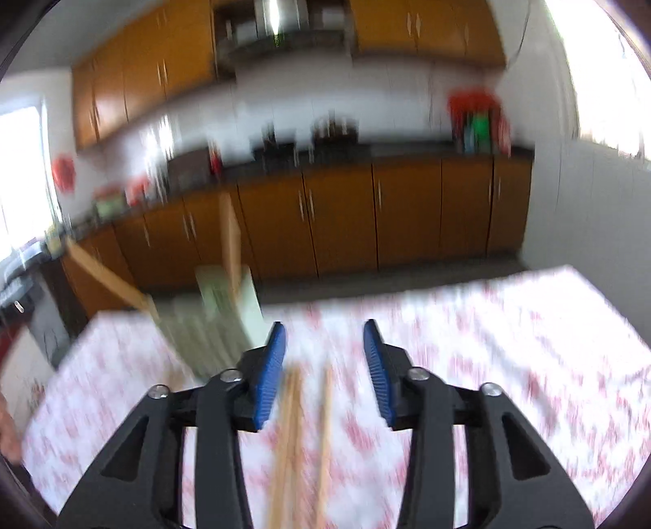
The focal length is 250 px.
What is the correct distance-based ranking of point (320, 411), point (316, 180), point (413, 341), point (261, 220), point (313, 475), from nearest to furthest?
point (313, 475) < point (320, 411) < point (413, 341) < point (316, 180) < point (261, 220)

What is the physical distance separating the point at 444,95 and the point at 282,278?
72.89 inches

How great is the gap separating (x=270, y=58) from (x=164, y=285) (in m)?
1.844

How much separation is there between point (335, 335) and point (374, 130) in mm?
1708

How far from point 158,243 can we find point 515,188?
2.441 m

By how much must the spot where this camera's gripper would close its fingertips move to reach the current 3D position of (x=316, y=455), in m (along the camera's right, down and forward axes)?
(-0.010, 0.165, 0.079)

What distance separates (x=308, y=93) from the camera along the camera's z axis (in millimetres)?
1515

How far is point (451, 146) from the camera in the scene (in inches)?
62.27

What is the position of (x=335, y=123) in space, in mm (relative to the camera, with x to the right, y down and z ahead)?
(64, -827, 1313)

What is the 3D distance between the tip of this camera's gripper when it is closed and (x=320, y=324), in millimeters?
274

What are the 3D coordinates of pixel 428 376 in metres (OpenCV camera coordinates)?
(0.035, 0.038, 0.074)

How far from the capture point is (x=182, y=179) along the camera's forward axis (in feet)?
5.623

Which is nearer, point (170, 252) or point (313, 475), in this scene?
point (313, 475)

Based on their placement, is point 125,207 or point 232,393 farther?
point 125,207

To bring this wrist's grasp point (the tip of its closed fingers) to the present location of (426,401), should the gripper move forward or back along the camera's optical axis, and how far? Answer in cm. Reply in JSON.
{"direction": "back", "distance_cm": 6.7}

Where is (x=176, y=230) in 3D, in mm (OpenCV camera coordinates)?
(-963, -218, 1414)

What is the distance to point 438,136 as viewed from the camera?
162.5 centimetres

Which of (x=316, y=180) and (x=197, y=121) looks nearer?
(x=316, y=180)

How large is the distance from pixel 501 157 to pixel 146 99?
2414mm

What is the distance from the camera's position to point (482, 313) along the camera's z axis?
0.357m

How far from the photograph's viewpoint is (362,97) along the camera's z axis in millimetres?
1523

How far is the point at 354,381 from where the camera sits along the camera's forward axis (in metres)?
0.293

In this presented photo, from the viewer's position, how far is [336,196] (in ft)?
4.374

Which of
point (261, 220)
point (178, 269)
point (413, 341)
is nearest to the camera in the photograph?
point (413, 341)

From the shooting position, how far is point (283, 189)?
131.5cm

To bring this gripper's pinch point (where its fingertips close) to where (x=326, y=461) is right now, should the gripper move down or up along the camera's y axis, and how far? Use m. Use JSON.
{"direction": "down", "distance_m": 0.167}

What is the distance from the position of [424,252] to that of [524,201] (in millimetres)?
852
